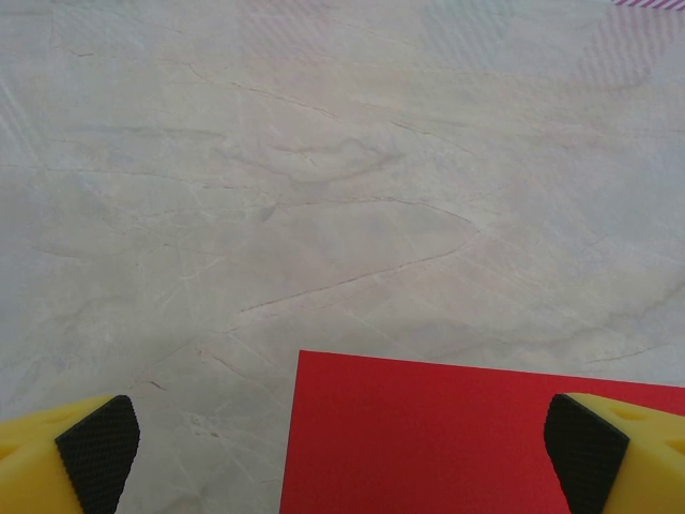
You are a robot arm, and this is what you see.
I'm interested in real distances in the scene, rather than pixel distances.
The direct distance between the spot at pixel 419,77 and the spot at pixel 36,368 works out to 26 cm.
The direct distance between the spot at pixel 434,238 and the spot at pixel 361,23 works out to 21 cm.
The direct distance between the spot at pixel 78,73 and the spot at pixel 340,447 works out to 25 cm.
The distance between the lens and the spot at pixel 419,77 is 28 cm.
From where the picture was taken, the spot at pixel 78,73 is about 24 cm away.
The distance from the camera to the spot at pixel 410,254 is 19 cm.
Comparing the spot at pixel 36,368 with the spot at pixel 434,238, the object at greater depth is the spot at pixel 434,238.
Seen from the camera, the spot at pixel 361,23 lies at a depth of 31 cm.
